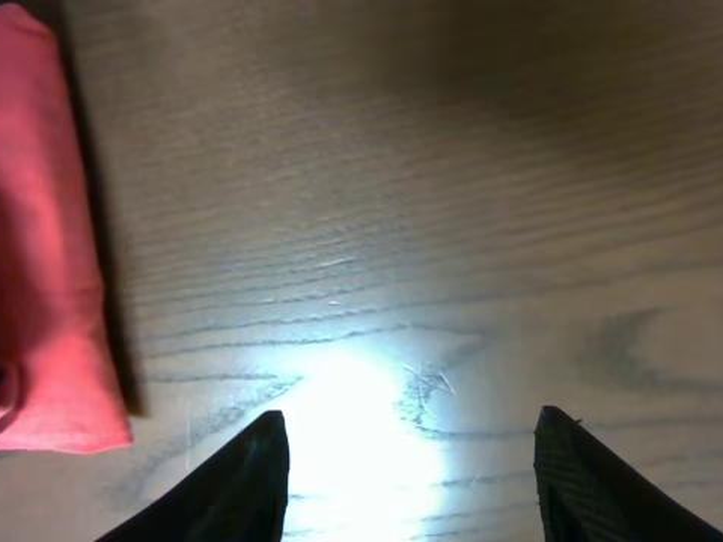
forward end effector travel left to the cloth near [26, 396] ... 8.8 cm
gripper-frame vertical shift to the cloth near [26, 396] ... 6.0 cm down
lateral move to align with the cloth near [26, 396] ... 15.9 cm to the left
